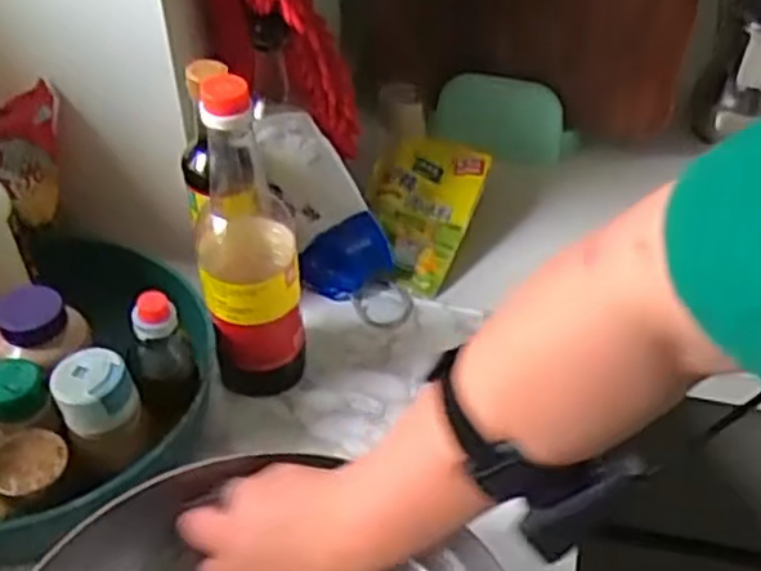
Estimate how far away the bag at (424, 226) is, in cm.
89.5
